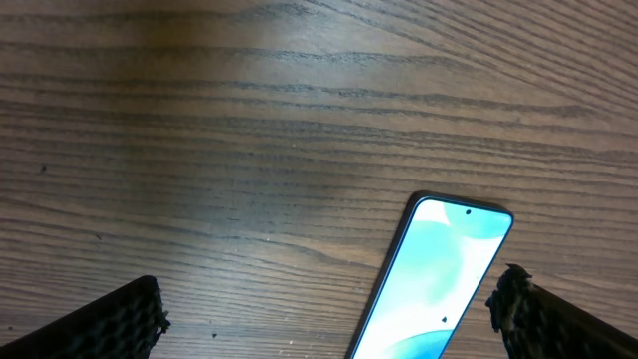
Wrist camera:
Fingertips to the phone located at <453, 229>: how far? 13.9 centimeters
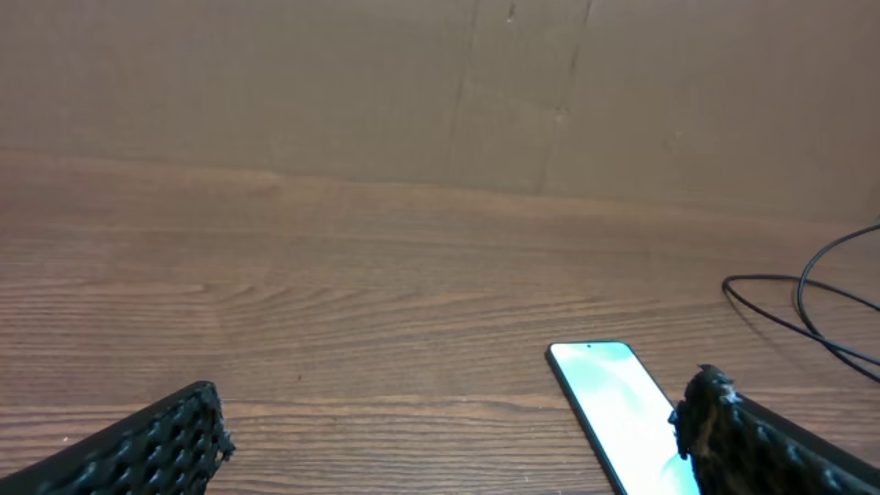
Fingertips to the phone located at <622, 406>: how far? 27.3 centimeters
